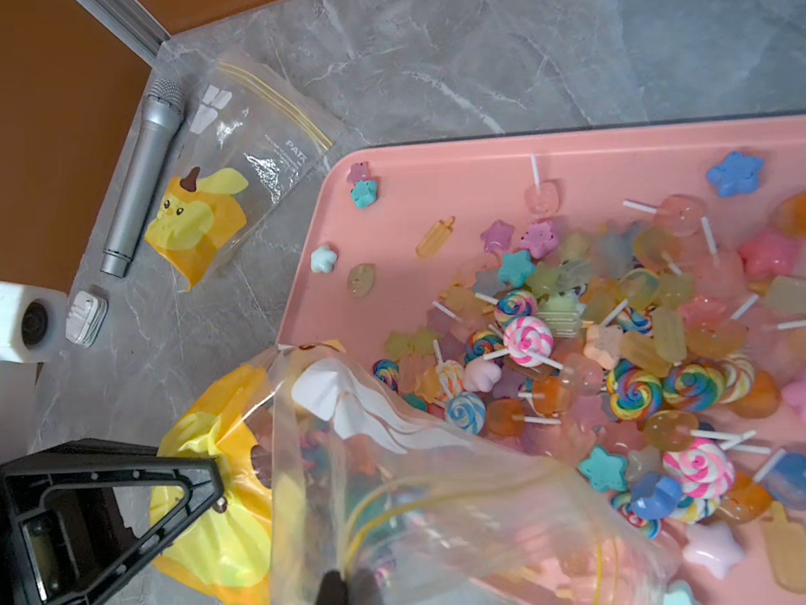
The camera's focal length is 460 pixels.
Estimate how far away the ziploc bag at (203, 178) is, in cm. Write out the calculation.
Real span ≈ 19.4 cm
Edges: (146, 240), (290, 86)
Apparent span = sqrt((290 - 146)^2 + (240 - 86)^2) = 211 px
Depth = focal length * real span / apparent span = 460 * 19.4 / 211 = 42.3 cm
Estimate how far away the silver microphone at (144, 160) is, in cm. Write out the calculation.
Real span ≈ 23.7 cm
Edges: (107, 273), (172, 78)
Apparent span = sqrt((172 - 107)^2 + (273 - 78)^2) = 206 px
Depth = focal length * real span / apparent span = 460 * 23.7 / 206 = 52.9 cm
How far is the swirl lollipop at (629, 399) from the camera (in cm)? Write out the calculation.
Real span ≈ 2.7 cm
Edges: (619, 419), (644, 371)
Apparent span = sqrt((644 - 619)^2 + (419 - 371)^2) = 54 px
Depth = focal length * real span / apparent span = 460 * 2.7 / 54 = 23.0 cm
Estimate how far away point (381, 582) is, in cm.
8.5
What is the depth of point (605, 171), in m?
0.297
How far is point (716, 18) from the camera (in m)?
0.290
